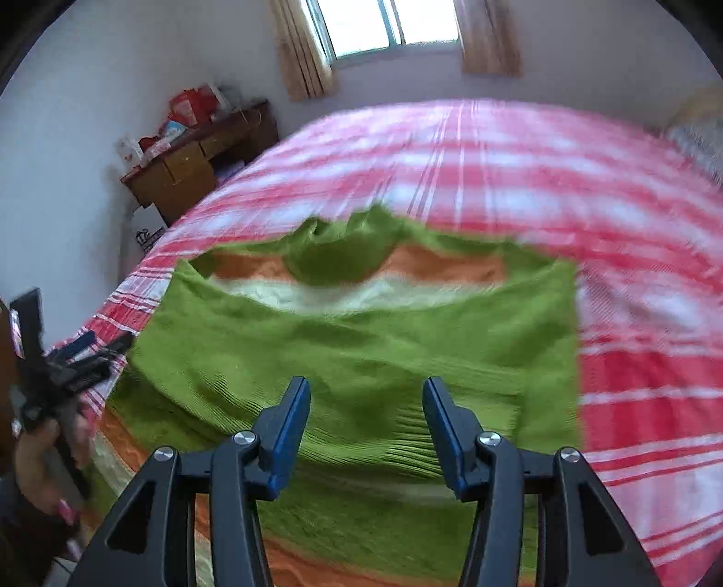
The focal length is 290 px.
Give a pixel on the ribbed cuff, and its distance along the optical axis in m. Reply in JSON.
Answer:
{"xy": [494, 412], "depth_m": 0.138}

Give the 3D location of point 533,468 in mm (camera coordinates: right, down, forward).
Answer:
(52, 52, 61)

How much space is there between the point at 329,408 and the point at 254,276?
203 millimetres

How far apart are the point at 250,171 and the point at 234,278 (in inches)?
20.93

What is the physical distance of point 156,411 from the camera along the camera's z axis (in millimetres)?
194

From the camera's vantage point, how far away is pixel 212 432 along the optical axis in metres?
0.17

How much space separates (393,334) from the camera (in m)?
0.20

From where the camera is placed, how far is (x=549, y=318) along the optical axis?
0.540 ft

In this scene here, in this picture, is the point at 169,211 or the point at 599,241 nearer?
the point at 599,241

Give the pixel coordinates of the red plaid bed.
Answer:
[639,361]

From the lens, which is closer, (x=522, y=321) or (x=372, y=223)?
(x=522, y=321)

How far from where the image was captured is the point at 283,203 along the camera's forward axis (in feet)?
1.49

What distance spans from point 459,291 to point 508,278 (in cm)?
4.6

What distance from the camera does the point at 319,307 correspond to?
9.75 inches

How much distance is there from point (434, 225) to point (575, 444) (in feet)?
0.83

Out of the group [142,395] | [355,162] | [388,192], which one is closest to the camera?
[142,395]

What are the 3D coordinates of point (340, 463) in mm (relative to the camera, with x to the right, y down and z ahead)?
(-12, 92, 133)

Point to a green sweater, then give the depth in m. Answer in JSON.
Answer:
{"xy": [361, 352], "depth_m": 0.189}

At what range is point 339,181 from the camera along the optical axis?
1.521ft

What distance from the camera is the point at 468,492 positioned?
0.194 feet
